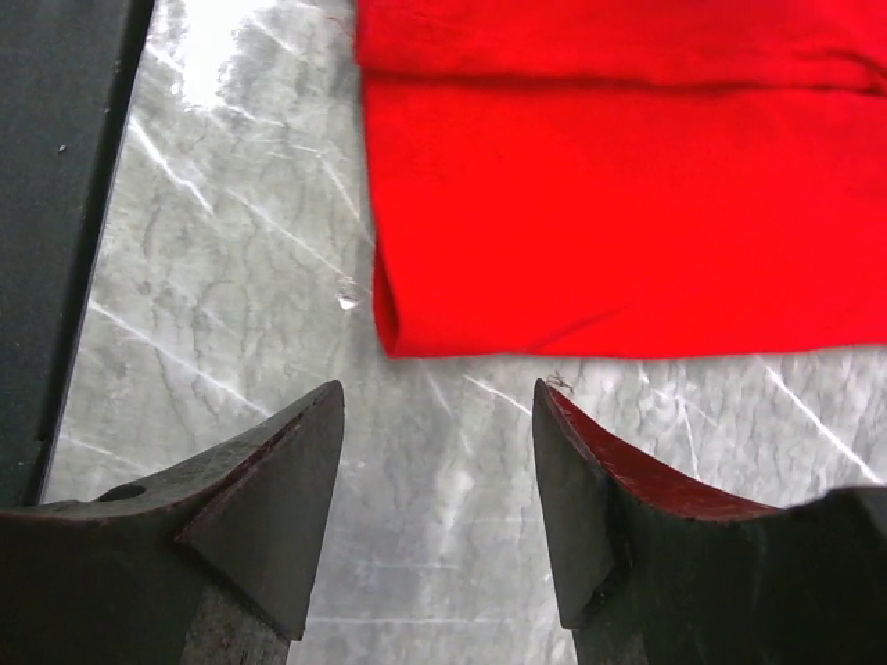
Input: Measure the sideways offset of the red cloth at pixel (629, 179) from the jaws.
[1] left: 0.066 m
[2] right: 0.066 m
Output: [2]
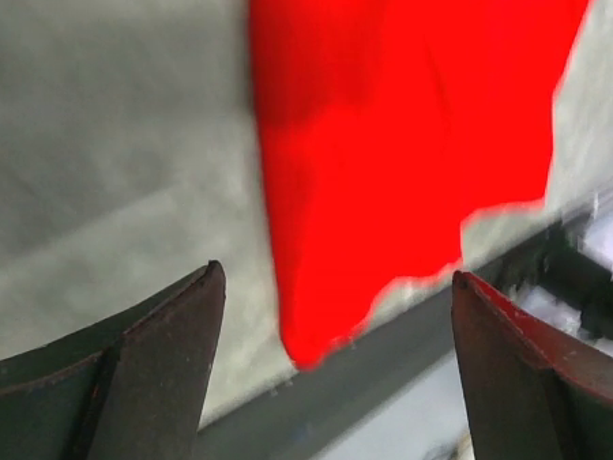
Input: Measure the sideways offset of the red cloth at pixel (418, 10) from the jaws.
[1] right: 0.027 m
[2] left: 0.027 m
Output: [1]
